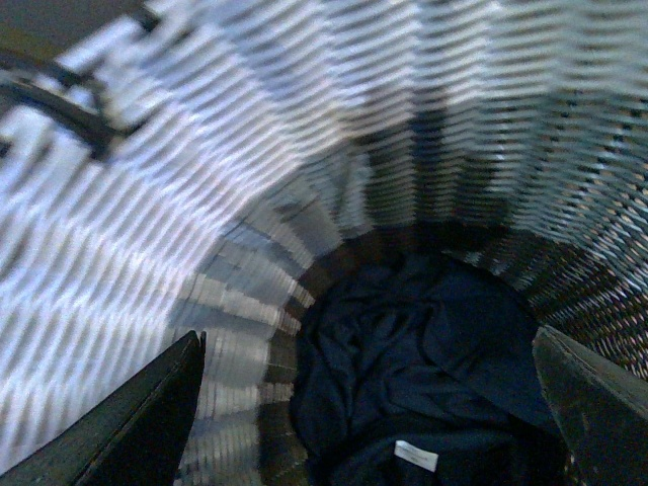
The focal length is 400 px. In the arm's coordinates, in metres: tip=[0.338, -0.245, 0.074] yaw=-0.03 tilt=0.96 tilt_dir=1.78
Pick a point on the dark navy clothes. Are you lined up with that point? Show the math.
Dark navy clothes: at (425, 376)
Going straight down, the gripper lands at: (435, 395)
Error right in the picture ≈ -0.008 m
Error up in the picture ≈ 0.017 m
Picture right, in the arm's axes = (cos(yaw), sin(yaw)) = (cos(-0.03), sin(-0.03)) = (1.000, -0.030)
Picture up, in the arm's axes = (-sin(yaw), cos(yaw)) = (0.030, 1.000)
Move = error right * picture right + error up * picture up = -0.008 * (1.000, -0.030) + 0.017 * (0.030, 1.000) = (-0.007, 0.017) m
New position = tip + move = (0.338, -0.245) + (-0.007, 0.017) = (0.331, -0.228) m
Distance to move = sqrt((-0.007)^2 + 0.017^2) = 0.018 m
Lined up (within 0.02 m)? 0.018 < 0.02, so yes
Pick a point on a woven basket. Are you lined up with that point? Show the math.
Woven basket: at (183, 203)
Going straight down, the gripper lands at: (435, 395)
Error right in the picture ≈ -0.107 m
Error up in the picture ≈ 0.085 m
Picture right, in the arm's axes = (cos(yaw), sin(yaw)) = (cos(-0.03), sin(-0.03)) = (1.000, -0.030)
Picture up, in the arm's axes = (-sin(yaw), cos(yaw)) = (0.030, 1.000)
Move = error right * picture right + error up * picture up = -0.107 * (1.000, -0.030) + 0.085 * (0.030, 1.000) = (-0.104, 0.088) m
New position = tip + move = (0.338, -0.245) + (-0.104, 0.088) = (0.234, -0.157) m
Distance to move = sqrt((-0.104)^2 + 0.088^2) = 0.136 m
Lined up (within 0.02 m)? 0.136 >= 0.02, so no
